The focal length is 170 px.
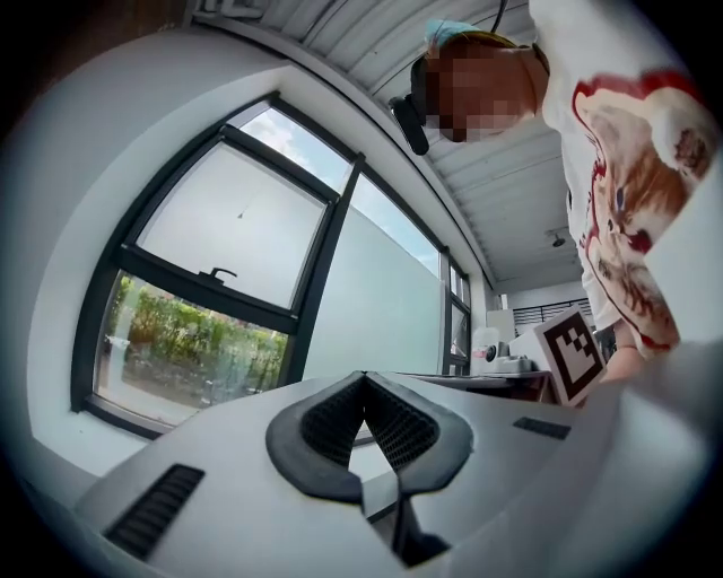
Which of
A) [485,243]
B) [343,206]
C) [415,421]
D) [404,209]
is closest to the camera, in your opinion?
[415,421]

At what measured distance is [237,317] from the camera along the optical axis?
617 millimetres

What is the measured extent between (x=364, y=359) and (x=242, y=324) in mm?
756

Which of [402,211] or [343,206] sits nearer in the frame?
[343,206]

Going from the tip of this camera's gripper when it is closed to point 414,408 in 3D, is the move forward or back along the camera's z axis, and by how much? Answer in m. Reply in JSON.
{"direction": "back", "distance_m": 0.045}

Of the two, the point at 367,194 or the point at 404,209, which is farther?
the point at 404,209

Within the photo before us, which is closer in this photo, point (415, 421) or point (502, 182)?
point (415, 421)

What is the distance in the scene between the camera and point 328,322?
0.940 meters

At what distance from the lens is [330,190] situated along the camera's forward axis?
103.8 cm

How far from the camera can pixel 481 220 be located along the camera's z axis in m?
2.073

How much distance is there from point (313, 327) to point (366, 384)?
745mm

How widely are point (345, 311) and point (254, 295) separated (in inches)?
20.55

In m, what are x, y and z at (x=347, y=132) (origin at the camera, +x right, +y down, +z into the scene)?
(-0.128, -1.341, 1.159)

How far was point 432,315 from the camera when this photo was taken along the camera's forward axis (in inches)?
70.48

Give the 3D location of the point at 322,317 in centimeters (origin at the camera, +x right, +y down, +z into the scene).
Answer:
(-22.0, 16.6, 92.0)

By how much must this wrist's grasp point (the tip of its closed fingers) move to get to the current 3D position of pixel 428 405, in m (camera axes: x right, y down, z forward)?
(0.021, -0.002, -0.047)

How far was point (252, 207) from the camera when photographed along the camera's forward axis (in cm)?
73.7

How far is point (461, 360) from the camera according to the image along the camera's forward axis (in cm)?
211.0

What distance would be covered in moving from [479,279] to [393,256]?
212.1cm

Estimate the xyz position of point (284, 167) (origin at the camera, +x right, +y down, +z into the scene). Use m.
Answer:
(-0.462, -0.714, 0.831)

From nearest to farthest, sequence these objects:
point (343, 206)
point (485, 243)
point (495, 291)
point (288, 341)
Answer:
point (288, 341) → point (343, 206) → point (485, 243) → point (495, 291)

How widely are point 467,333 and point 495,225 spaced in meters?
1.740

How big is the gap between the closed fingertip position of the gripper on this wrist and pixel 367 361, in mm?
1074

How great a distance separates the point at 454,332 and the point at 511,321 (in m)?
0.901

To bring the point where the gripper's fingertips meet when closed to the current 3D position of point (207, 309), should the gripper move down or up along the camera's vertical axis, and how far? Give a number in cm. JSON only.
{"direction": "down", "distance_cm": 3.8}

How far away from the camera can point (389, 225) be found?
5.159 ft

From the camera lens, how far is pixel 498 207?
1.774 meters
